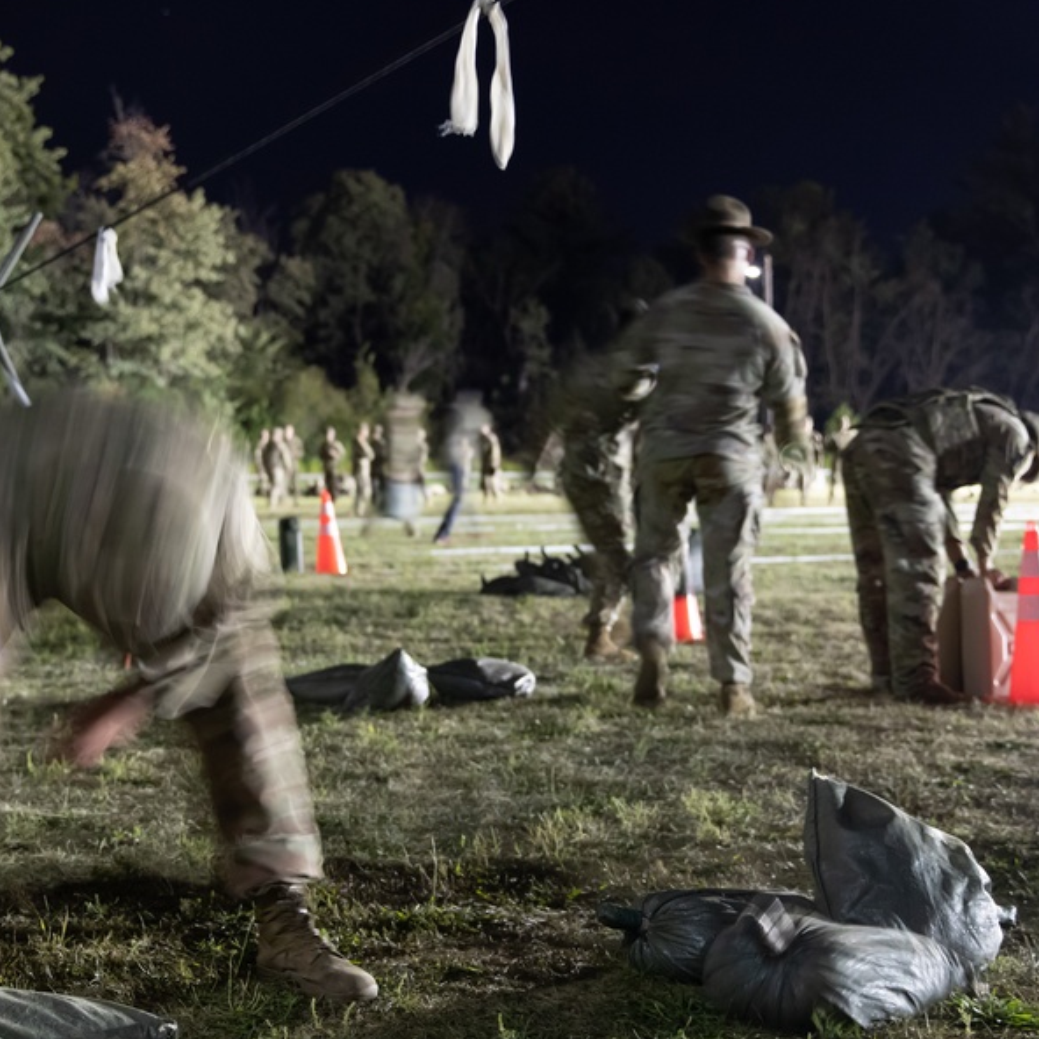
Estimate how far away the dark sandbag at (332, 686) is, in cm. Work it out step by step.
Endpoints: (286, 687), (369, 667)
Physical size ≈ 39.8 cm
Size in the image = √((369 − 286)² + (687 − 667)²) = 85 px
Focal length ≈ 1590 px
Depth = focal length × physical size / size in the image = 1590 × 39.8 / 85 = 744.5 cm
